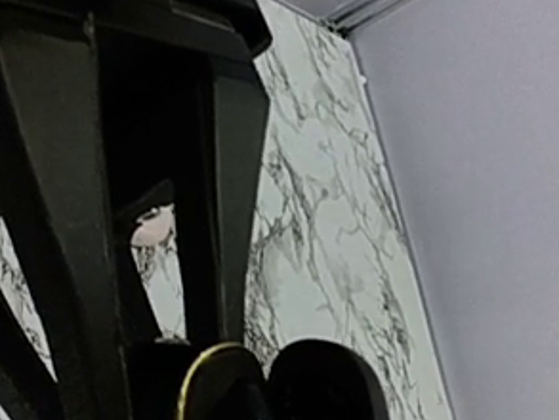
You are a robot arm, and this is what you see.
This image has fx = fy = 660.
(1) How far does the spot at pixel column 443, row 386 lie from the point of view of this shot? Use inches. Digits only.
Solution: 29
(2) In the actual world, the spot at pixel column 476, row 167 is how far from the spot at pixel column 428, row 52? Use inches. Digits only.
Solution: 7
(3) Distance from the spot at pixel column 187, row 235 to the spot at pixel column 380, row 222? Use inches. Digits only.
Solution: 25
(4) Checking: how far is the spot at pixel column 157, row 413 from my camera right now? Use inches. Digits only.
Solution: 4
(5) how far apart the spot at pixel column 157, row 413 and the spot at pixel column 384, row 331
Use inches. Digits only.
Solution: 23
(6) Please tell me the depth of the spot at pixel column 476, row 167 as seen from the camera. Use inches. Digits only.
Solution: 31
(7) What's the depth of the spot at pixel column 428, row 52 in this frame? Use inches. Digits only.
Solution: 33
(8) How far from the camera would you say the spot at pixel column 384, row 331 is? Use inches. Digits only.
Solution: 26
